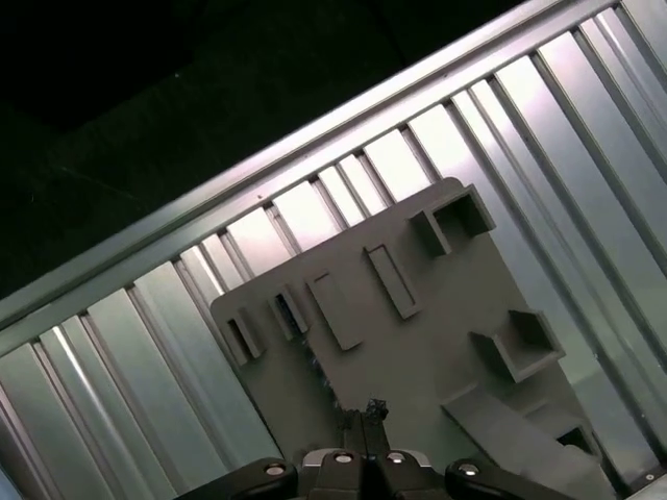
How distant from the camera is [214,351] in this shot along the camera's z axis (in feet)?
0.983

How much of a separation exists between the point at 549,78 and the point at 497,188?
0.321 feet

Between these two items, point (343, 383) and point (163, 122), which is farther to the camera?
point (163, 122)

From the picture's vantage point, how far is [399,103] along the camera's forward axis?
12.41 inches

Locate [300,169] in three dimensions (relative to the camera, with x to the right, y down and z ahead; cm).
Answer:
(-2.5, -6.4, 31.0)

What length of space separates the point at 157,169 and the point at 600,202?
102.6cm

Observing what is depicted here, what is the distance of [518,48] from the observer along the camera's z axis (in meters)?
0.319

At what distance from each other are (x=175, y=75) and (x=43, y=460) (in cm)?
104.0

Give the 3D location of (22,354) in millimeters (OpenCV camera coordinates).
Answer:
(-226, 73, 296)

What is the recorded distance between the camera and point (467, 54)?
0.317 meters

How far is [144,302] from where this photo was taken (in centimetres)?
30.3

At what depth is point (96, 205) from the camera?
1.066 metres

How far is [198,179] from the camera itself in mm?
1076

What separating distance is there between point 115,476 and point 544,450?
28.4 centimetres

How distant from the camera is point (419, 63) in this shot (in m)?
0.317

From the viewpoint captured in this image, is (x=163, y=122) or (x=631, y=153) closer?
(x=631, y=153)
